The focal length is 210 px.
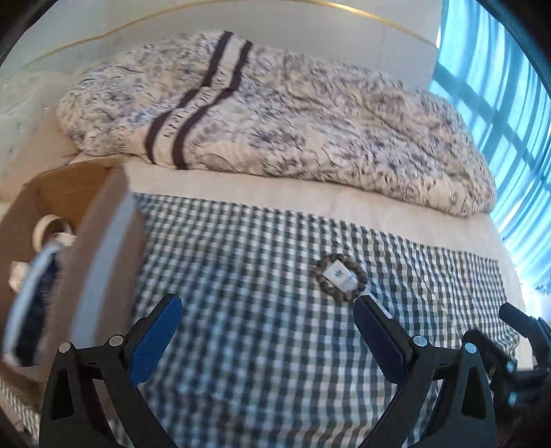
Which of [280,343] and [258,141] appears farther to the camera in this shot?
[258,141]

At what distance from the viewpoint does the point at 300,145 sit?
1.288ft

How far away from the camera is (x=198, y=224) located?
33.1cm

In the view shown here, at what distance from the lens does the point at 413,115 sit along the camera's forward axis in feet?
1.460

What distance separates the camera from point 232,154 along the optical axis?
402 mm

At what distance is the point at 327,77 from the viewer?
0.535 metres

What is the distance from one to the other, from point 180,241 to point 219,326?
145 millimetres

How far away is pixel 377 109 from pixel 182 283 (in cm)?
68.3

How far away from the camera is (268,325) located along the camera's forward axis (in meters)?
0.233

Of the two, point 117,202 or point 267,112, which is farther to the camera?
point 267,112

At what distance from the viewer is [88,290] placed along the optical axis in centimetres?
13.0

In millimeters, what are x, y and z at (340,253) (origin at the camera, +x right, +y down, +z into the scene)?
(111, 26, 309)

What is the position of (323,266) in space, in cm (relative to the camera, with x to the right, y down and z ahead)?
(7.9, 4.3, 29.2)

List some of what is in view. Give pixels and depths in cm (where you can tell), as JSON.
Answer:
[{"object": "tape roll", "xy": [51, 227]}, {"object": "brown bead bracelet", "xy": [339, 277]}, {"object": "open cardboard box", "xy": [90, 248], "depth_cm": 13.9}, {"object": "green checked cloth", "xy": [258, 344], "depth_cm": 21.7}]

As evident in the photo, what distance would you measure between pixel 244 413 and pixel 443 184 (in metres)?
0.563

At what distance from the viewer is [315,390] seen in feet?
0.602

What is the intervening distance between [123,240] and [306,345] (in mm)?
244

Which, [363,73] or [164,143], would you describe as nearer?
[164,143]
